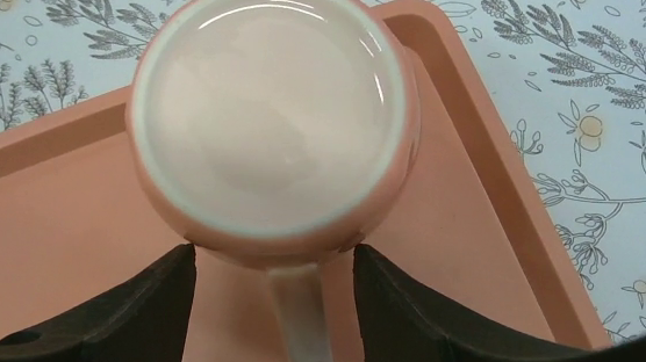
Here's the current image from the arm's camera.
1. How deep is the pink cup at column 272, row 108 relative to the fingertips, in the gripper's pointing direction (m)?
0.012 meters
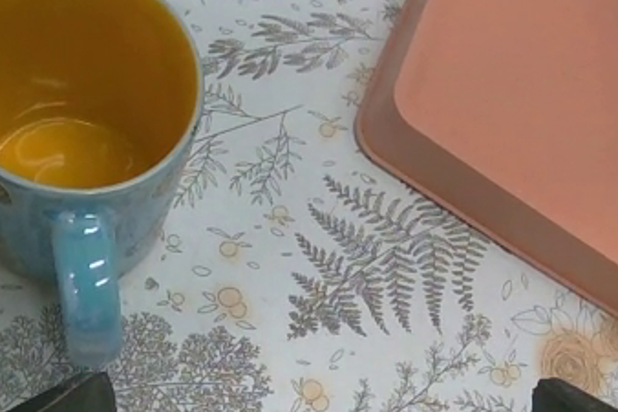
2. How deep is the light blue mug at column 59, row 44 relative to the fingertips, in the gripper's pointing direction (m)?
0.165 meters
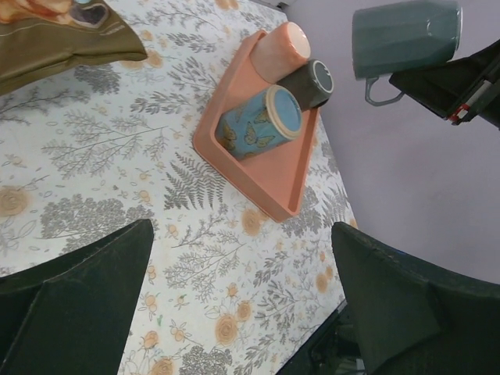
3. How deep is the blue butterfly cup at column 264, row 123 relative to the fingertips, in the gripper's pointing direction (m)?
0.258 meters
